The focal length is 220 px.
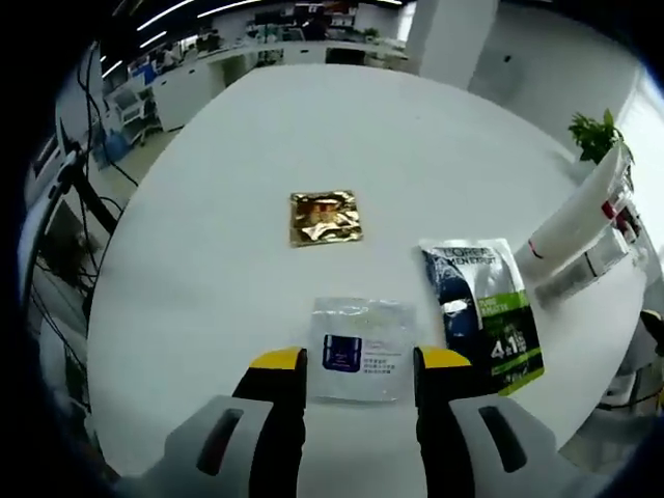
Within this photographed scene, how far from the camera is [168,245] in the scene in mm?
163

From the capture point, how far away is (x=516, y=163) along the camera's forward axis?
0.36 m

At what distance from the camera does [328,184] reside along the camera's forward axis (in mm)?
224

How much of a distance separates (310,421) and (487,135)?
2.001ft

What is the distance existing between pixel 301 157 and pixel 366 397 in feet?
0.84

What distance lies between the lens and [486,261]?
0.633ft

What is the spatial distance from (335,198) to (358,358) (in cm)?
15.0

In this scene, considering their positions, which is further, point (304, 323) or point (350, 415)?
point (304, 323)

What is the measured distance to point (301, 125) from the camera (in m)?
0.29

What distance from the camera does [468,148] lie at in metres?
0.33

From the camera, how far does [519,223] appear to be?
0.795ft

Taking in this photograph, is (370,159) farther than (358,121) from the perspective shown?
No

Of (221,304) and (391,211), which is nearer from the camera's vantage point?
(221,304)

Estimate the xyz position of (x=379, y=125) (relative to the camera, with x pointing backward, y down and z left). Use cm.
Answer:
(-31.8, -21.7, -4.2)

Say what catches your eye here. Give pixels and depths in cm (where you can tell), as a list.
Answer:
- round white table (208, 208): 19.1 cm
- white bottle (598, 263)
- dark blue square label (341, 354): 13.0 cm
- red band (610, 210)
- crinkled gold foil sachet (324, 217): 20.0 cm

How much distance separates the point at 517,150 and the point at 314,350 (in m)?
0.62

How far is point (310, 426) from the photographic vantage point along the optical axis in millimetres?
111

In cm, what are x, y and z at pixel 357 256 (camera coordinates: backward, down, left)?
(-18.3, 0.1, -0.3)
